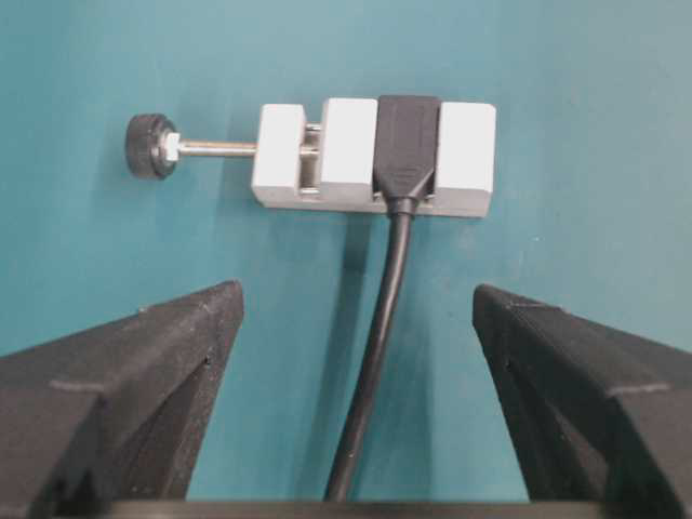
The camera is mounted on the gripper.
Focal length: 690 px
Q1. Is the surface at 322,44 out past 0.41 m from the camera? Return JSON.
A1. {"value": false}

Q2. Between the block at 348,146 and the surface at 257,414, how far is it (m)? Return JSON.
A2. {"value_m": 0.077}

